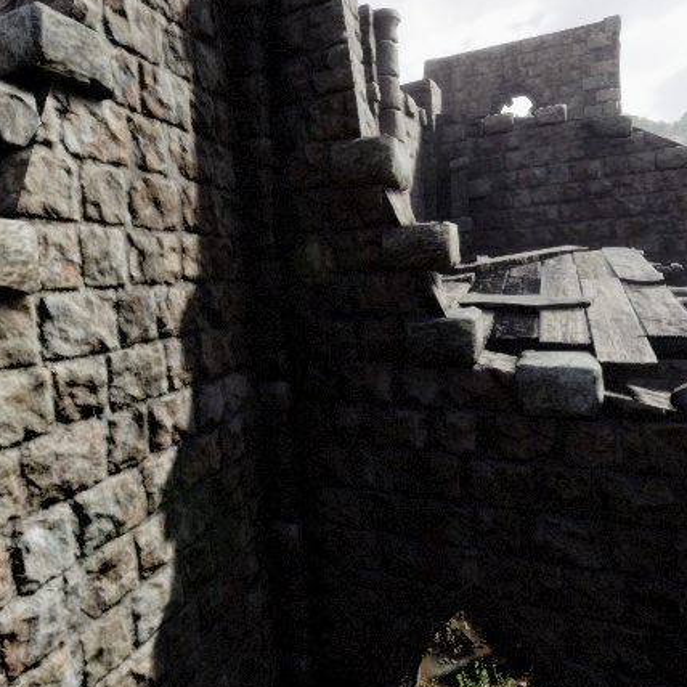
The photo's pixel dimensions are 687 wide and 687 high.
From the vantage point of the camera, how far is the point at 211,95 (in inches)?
195

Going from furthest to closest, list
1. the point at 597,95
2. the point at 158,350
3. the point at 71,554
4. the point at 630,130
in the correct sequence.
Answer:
the point at 597,95, the point at 630,130, the point at 158,350, the point at 71,554

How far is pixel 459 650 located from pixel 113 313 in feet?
20.4

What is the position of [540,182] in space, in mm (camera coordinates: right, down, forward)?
(4755, -4008, 13231)

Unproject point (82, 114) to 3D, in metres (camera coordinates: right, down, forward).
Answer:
(-1.89, -1.65, 3.44)

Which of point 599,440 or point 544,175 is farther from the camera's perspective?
point 544,175

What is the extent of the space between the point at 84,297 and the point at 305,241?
2751mm

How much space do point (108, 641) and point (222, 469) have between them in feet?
5.77

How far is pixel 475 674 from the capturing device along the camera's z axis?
6.26 metres

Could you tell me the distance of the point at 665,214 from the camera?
1250 cm

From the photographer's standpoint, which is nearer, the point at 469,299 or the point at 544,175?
the point at 469,299

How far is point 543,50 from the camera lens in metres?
17.7

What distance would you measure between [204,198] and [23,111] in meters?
1.95

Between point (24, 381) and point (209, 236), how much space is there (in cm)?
238

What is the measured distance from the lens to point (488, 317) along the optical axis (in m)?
6.84

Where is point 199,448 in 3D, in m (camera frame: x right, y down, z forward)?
(-1.37, 0.98, 4.74)

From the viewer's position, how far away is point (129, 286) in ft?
12.7

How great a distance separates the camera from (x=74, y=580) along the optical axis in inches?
134

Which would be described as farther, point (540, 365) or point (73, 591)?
point (540, 365)

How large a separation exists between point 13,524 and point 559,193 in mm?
13339

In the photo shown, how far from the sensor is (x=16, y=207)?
9.71 ft

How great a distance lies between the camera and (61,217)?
327cm

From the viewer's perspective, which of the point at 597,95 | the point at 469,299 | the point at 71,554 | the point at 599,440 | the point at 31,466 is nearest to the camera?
the point at 31,466
